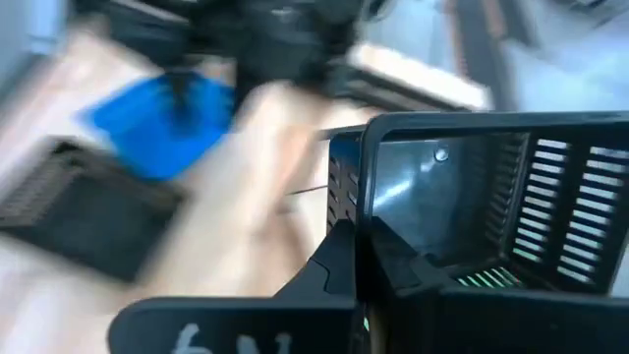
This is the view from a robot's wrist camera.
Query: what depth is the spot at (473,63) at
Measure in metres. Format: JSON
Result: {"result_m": 2.130}
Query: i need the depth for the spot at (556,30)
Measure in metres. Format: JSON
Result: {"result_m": 2.838}
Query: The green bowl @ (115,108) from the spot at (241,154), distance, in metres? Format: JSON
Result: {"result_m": null}
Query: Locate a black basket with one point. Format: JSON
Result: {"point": [472, 197]}
